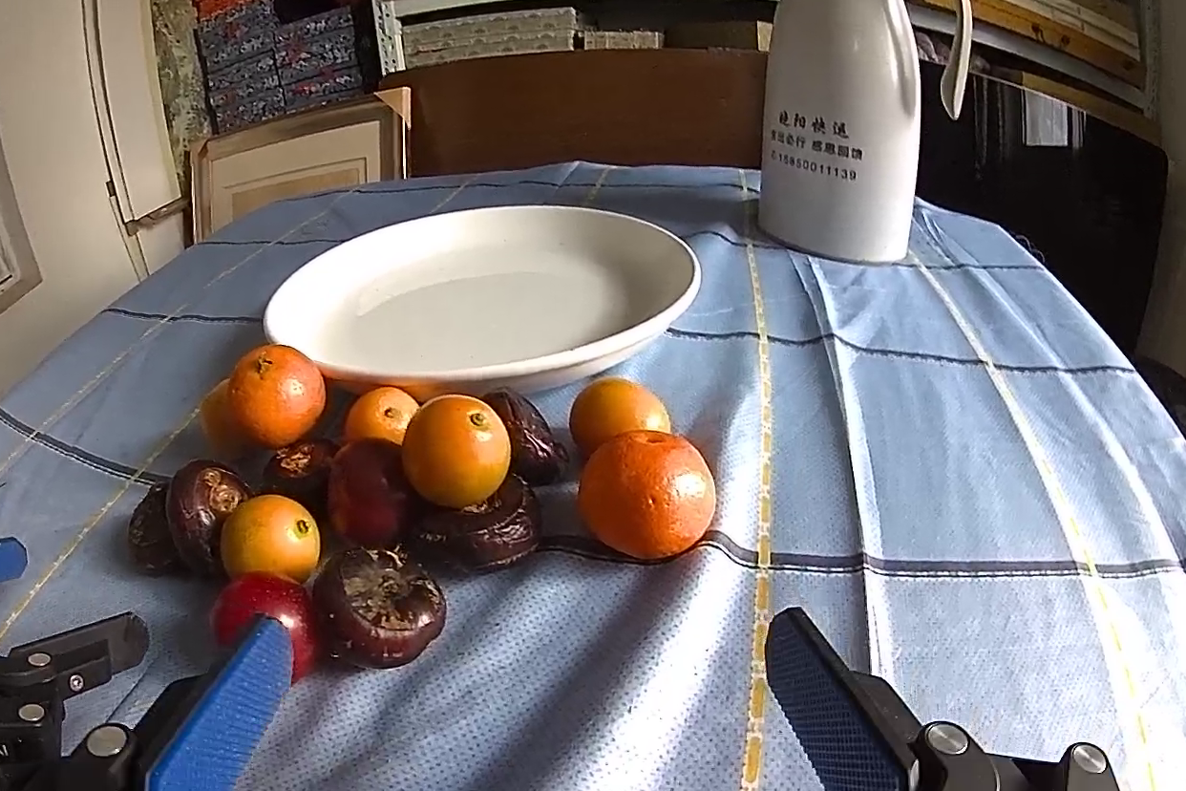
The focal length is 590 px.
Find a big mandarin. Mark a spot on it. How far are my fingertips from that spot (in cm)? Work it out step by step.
Where the fingertips would meet: pixel (536, 612), depth ≈ 12.9 cm
Big mandarin: pixel (647, 486), depth ≈ 18.5 cm
Forward = object depth − fingertip depth = 18.5 − 12.9 = 5.6 cm
Right of the fingertips ≈ 3.6 cm
Down from the fingertips ≈ -2.5 cm
Straight-line distance = √(forward² + right² + down²) = √(5.6² + 3.6² + (-2.5)²) = 7.1 cm
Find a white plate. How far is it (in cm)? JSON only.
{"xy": [525, 297], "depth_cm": 36.1}
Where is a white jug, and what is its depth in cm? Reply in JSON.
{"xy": [843, 73], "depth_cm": 32.4}
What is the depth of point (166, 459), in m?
0.28
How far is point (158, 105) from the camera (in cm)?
112.5
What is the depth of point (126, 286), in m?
1.21
